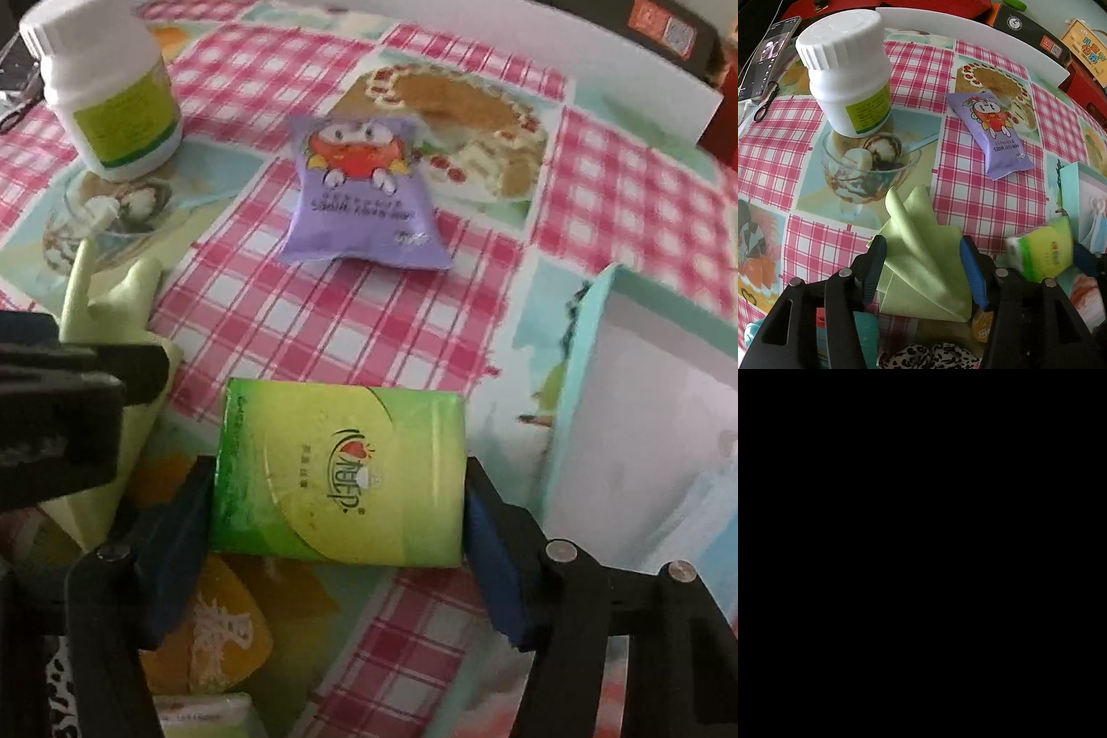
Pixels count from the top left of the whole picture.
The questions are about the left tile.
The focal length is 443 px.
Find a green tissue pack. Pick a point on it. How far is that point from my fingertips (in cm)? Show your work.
Where the fingertips would meet: at (335, 469), depth ≈ 12.9 cm
Green tissue pack: at (338, 473), depth ≈ 10.1 cm
Forward = object depth − fingertip depth = 10.1 − 12.9 = -2.8 cm
Right of the fingertips ≈ 0.0 cm
Down from the fingertips ≈ -0.7 cm
Total distance = √(forward² + right² + down²) = √((-2.8)² + 0.0² + (-0.7)²) = 2.9 cm
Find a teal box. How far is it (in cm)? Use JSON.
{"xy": [582, 373], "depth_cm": 11.3}
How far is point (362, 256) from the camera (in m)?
0.152
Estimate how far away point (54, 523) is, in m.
0.128
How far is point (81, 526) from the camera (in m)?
0.111
